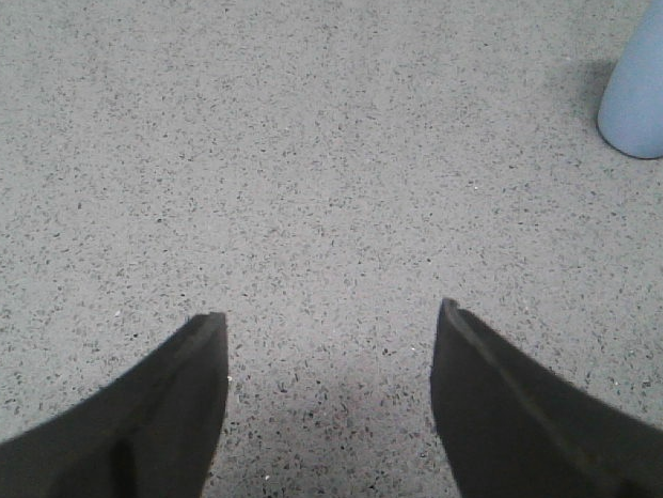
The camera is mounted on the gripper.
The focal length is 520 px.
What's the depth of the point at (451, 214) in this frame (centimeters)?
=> About 32.4 cm.
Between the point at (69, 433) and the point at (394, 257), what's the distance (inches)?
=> I get 9.8 in.
